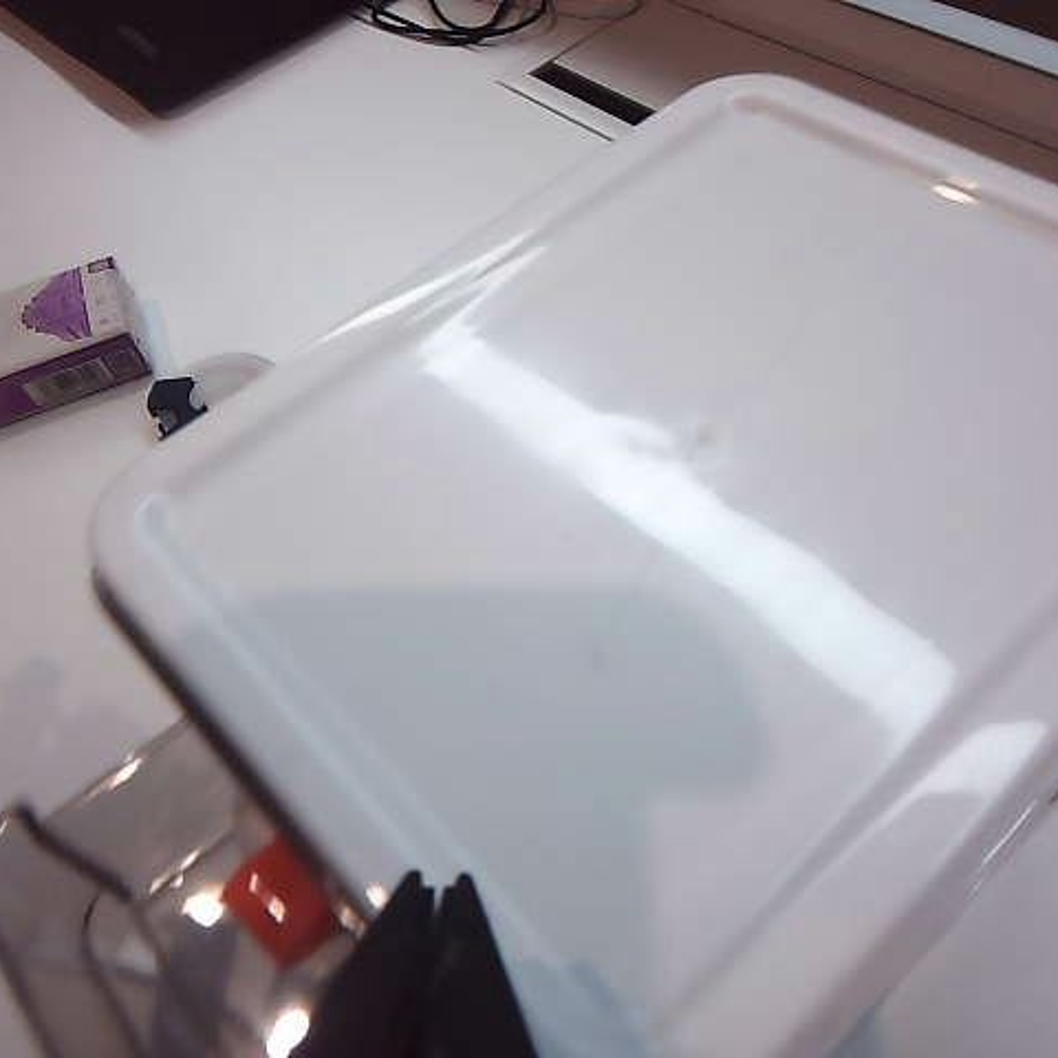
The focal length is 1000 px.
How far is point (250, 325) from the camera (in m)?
0.430
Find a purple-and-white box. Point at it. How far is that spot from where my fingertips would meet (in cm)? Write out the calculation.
Where the fingertips would meet: at (441, 915), depth: about 9.6 cm
Purple-and-white box: at (25, 351), depth: about 39.6 cm
Forward = object depth - fingertip depth = 39.6 - 9.6 = 30.0 cm
Right of the fingertips: about -19.1 cm
Down from the fingertips: about -10.6 cm
Straight-line distance = sqrt(forward^2 + right^2 + down^2) = sqrt(30.0^2 + (-19.1)^2 + (-10.6)^2) = 37.1 cm
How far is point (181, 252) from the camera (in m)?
0.467
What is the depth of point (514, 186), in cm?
46.2
